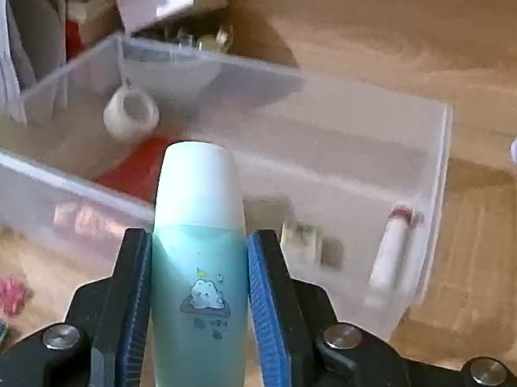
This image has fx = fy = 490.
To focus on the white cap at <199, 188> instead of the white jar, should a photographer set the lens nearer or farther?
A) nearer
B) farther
A) nearer
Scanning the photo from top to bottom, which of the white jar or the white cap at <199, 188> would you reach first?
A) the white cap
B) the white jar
B) the white jar
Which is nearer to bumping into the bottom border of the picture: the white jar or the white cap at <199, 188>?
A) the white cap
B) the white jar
A) the white cap
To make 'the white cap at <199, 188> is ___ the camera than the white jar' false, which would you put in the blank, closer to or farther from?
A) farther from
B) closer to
A) farther from
